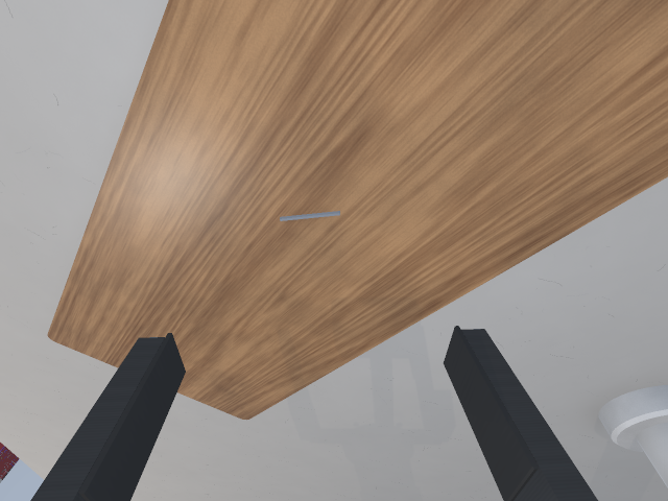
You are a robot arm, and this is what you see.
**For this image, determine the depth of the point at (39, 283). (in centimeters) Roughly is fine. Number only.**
25

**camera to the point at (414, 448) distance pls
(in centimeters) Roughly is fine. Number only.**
39

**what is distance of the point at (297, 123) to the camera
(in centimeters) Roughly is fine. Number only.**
15

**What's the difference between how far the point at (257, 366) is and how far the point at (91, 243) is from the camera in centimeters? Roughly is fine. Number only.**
8

